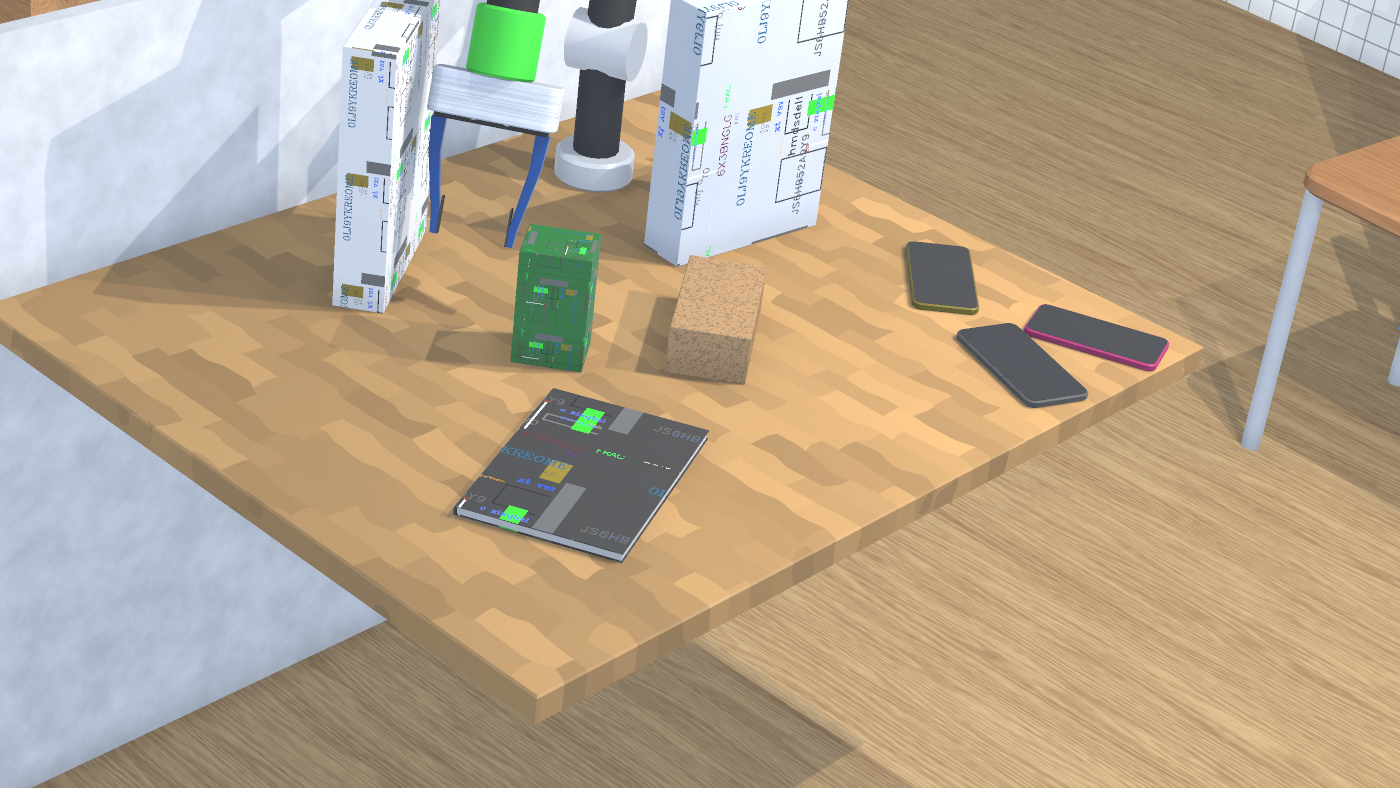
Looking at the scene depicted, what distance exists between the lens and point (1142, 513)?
360.5 cm

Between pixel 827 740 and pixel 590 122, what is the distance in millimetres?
823

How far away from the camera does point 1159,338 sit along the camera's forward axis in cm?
266.4

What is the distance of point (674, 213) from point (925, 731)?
2.646ft

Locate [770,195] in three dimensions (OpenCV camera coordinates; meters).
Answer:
(0.077, -0.218, 2.751)

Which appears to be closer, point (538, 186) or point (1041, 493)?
point (538, 186)

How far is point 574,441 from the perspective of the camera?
235.2cm

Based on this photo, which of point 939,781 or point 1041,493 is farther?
point 1041,493

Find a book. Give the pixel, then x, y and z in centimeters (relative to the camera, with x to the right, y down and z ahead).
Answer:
(583, 475), at (-10.7, 7.5, 230.2)

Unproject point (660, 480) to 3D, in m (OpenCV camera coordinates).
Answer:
(-0.036, 0.080, 2.309)

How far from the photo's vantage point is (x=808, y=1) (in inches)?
104.27

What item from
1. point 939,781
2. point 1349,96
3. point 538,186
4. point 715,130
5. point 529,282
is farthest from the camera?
point 1349,96

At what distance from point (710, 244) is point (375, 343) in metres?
0.422

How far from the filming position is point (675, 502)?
7.540 feet

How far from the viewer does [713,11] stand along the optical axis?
256.1cm

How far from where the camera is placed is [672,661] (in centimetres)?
317.4

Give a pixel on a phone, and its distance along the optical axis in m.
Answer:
[1022, 365], 2.579 m

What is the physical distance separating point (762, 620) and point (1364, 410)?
1206mm

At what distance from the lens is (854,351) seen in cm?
258.3
